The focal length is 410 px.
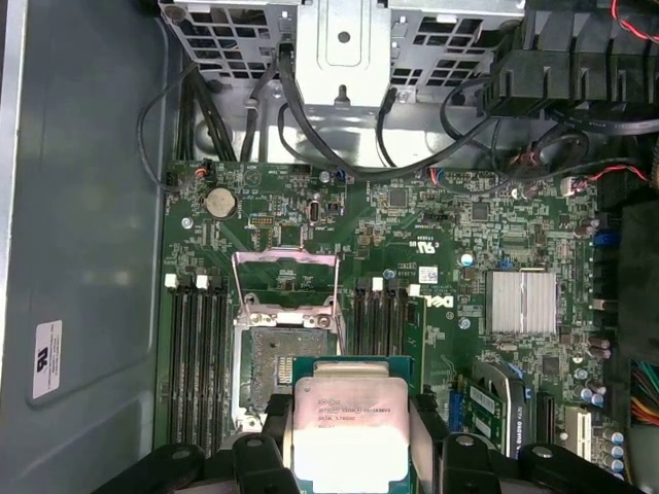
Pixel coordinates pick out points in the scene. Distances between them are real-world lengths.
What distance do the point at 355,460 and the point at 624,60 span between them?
0.242m

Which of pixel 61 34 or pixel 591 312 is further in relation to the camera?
pixel 591 312

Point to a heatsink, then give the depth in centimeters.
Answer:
(524,301), 27.3 centimeters

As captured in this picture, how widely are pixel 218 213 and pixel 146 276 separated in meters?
0.062

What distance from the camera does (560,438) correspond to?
0.275 meters

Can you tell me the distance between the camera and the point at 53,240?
163 millimetres

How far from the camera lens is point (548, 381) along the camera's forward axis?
11.06 inches

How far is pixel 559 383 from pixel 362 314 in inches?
5.73

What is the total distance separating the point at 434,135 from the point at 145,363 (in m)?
0.257

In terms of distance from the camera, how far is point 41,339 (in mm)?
166

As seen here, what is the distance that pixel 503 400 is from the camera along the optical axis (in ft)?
0.710

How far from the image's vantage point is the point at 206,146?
0.302 metres

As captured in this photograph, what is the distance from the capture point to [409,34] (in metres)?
0.233

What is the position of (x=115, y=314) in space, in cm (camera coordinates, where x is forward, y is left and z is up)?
(22.6, 11.8, -3.5)

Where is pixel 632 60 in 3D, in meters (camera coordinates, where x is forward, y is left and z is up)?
(0.216, -0.163, 0.102)

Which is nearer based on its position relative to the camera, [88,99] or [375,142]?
[88,99]

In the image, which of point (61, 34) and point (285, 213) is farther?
point (285, 213)

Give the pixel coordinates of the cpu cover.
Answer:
(286, 270)

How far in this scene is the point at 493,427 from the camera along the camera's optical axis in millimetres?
219
